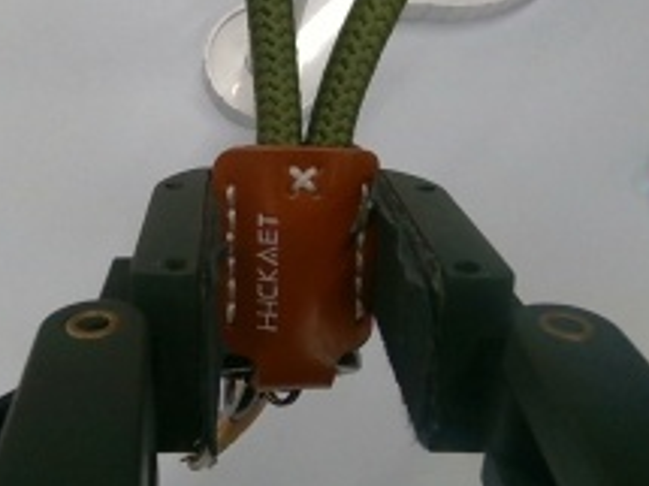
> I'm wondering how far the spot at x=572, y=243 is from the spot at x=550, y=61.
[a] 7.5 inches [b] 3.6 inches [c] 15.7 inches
b
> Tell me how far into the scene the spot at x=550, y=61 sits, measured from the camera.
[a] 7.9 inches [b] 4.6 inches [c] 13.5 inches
c
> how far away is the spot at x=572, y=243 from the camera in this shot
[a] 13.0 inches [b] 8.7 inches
a
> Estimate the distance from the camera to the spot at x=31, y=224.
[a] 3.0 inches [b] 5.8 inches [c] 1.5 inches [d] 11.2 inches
d
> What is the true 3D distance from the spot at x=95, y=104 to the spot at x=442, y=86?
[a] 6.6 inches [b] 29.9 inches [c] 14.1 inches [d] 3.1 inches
a
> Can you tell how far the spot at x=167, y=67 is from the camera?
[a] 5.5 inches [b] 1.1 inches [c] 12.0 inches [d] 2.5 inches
c
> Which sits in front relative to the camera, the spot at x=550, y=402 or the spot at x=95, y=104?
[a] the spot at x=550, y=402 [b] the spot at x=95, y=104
a
